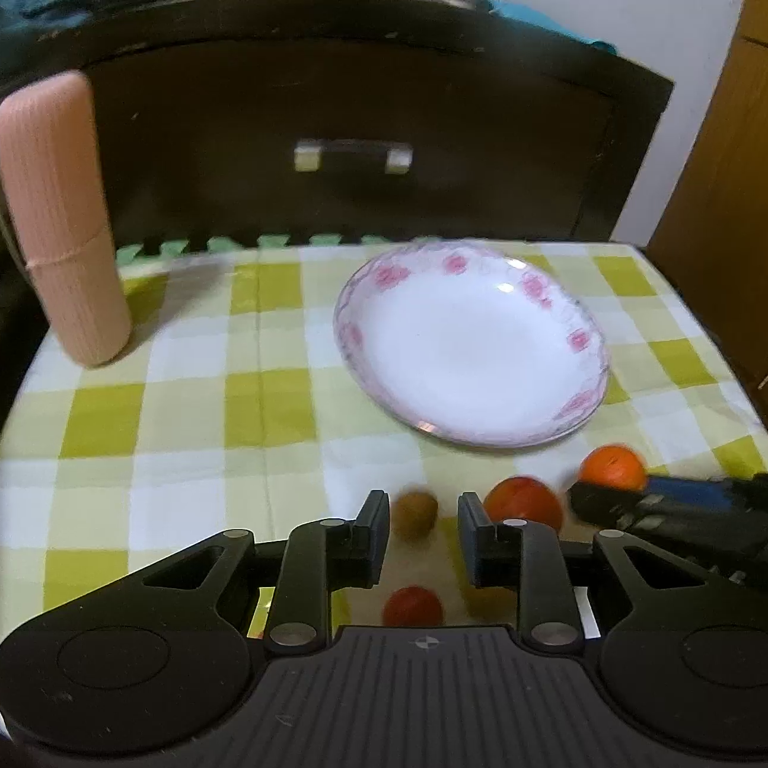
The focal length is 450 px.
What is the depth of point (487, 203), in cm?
37.9
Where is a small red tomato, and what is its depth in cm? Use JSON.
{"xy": [413, 605], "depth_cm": 18.2}
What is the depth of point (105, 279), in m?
0.214
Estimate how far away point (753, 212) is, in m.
0.620
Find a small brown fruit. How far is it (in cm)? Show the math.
Position in the image: (414, 515)
Edge pixels: (413, 544), (416, 489)
Span in pixels = √((416 − 413)² + (544 − 489)²) = 55 px
Actual span ≈ 3.0 cm
Depth = focal length × actual span ÷ span in pixels = 450 × 3.0 ÷ 55 = 24.5 cm
